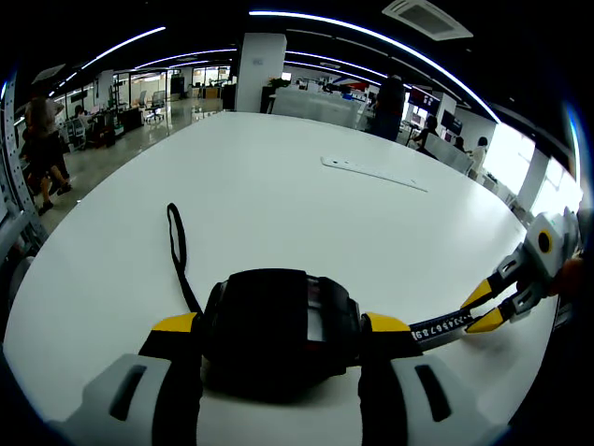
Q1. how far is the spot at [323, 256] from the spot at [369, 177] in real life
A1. 27.8 centimetres.

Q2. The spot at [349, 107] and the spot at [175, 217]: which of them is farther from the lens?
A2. The spot at [349, 107].

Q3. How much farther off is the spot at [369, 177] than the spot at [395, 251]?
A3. 17.8 centimetres.

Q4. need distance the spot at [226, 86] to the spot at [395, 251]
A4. 571.0 centimetres.

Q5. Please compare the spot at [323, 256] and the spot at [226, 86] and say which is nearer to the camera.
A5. The spot at [323, 256].

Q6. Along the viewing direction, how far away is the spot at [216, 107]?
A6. 427.5 centimetres.

